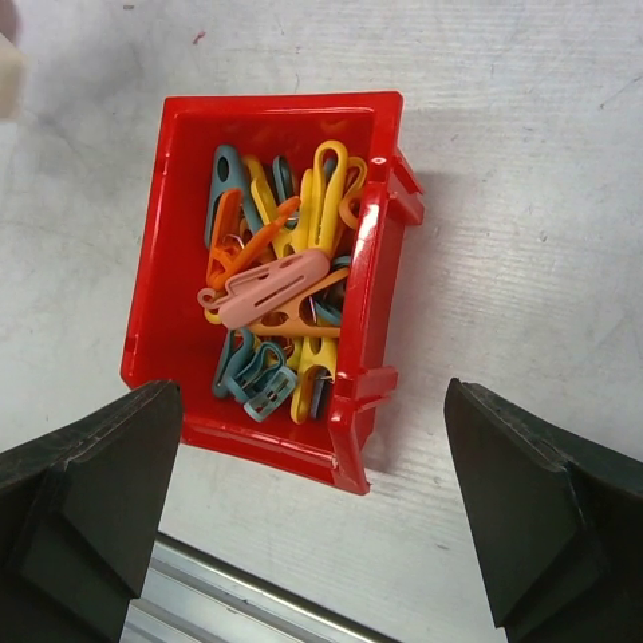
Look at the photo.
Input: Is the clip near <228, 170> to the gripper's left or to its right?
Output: Left.
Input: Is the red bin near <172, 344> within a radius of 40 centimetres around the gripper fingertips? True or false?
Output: True.
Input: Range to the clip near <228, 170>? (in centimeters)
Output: 28.1 centimetres.
